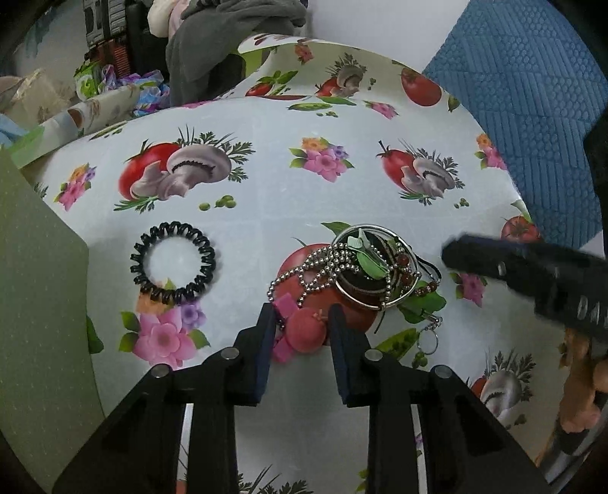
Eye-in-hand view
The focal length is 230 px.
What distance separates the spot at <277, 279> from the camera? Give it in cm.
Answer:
13.9
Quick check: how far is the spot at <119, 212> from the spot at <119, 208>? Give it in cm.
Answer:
0.5
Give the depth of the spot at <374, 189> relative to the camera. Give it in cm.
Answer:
19.5
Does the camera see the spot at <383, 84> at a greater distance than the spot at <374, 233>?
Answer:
yes
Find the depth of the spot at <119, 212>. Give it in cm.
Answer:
13.5
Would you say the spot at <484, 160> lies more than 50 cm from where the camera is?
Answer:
no
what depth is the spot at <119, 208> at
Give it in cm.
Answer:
13.7
